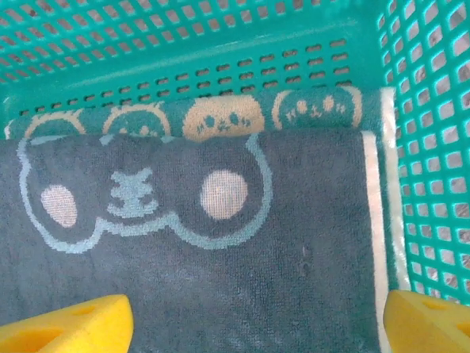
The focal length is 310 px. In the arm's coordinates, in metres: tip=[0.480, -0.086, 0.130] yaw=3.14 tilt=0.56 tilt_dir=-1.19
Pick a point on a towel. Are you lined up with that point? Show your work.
Towel: at (242, 243)
Where the gripper would land: (288, 266)
Error right in the image ≈ -0.024 m
Error up in the image ≈ 0.012 m
Image right, in the arm's axes = (cos(yaw), sin(yaw)) = (cos(3.14), sin(3.14)) = (-1.000, 0.002)
Image up, in the arm's axes = (-sin(yaw), cos(yaw)) = (-0.002, -1.000)
Move = error right × image right + error up × image up = -0.024 × (-1.000, 0.002) + 0.012 × (-0.002, -1.000) = (0.024, -0.012) m
New position = tip + move = (0.480, -0.086) + (0.024, -0.012) = (0.504, -0.098) m
Distance to move = √(0.024² + (-0.012)²) = 0.027 m
Lined up (within 0.02 m)? 0.027 ≥ 0.02, so no
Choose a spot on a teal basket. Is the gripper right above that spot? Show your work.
Teal basket: at (73, 55)
Where the gripper would land: (288, 266)
Error right in the image ≈ -0.140 m
Error up in the image ≈ 0.137 m
Image right, in the arm's axes = (cos(yaw), sin(yaw)) = (cos(3.14), sin(3.14)) = (-1.000, 0.002)
Image up, in the arm's axes = (-sin(yaw), cos(yaw)) = (-0.002, -1.000)
Move = error right × image right + error up × image up = -0.140 × (-1.000, 0.002) + 0.137 × (-0.002, -1.000) = (0.140, -0.137) m
New position = tip + move = (0.480, -0.086) + (0.140, -0.137) = (0.620, -0.223) m
Distance to move = √(0.140² + (-0.137)²) = 0.196 m
Lined up (within 0.02 m)? 0.196 ≥ 0.02, so no
